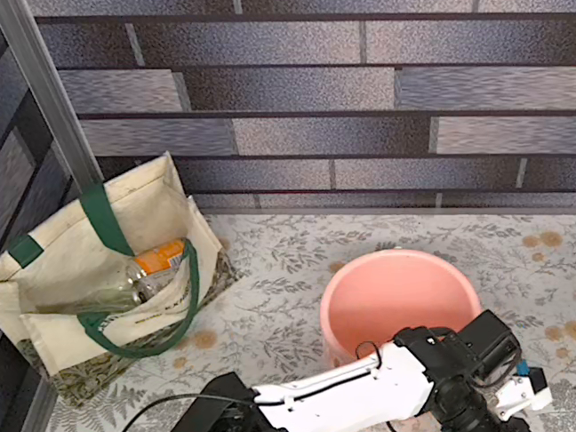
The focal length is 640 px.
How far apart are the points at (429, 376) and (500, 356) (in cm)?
13.4
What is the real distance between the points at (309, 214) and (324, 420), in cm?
75.0
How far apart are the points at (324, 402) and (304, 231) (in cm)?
69.4
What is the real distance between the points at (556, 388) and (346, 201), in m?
0.539
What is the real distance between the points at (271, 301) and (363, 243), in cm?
20.8
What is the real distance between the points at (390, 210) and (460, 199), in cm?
13.7
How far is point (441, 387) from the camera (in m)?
0.638
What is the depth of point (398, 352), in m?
0.634
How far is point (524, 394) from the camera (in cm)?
78.8
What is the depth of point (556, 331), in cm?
106.5
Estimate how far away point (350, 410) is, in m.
0.555
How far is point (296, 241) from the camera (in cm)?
119.7
